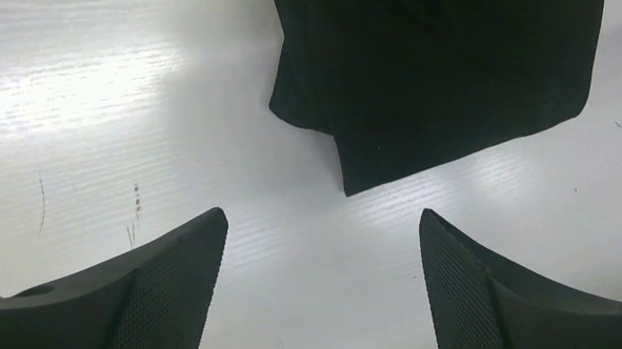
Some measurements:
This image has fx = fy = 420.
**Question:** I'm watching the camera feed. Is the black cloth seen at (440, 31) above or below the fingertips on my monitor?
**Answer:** Above.

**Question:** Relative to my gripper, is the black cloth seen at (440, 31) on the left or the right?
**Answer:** Right.

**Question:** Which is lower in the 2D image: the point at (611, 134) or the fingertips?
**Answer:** The fingertips.

